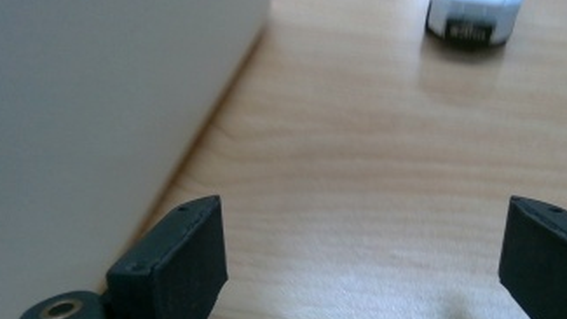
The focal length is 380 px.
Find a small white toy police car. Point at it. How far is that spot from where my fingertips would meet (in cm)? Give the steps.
Where the fingertips would meet: at (359, 218), depth ≈ 11.2 cm
Small white toy police car: at (471, 13), depth ≈ 16.8 cm
Forward = object depth - fingertip depth = 16.8 - 11.2 = 5.6 cm
Right of the fingertips ≈ 5.5 cm
Down from the fingertips ≈ -8.8 cm
Distance = sqrt(forward^2 + right^2 + down^2) = sqrt(5.6^2 + 5.5^2 + (-8.8)^2) = 11.8 cm
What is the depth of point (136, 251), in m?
0.068
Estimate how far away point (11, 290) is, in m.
0.079
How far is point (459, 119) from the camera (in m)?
0.163
